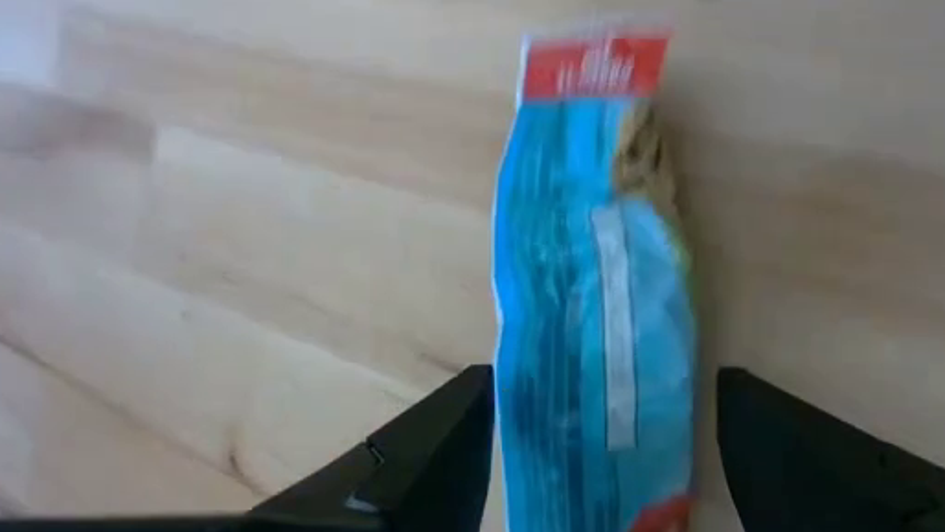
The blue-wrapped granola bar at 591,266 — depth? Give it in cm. 10
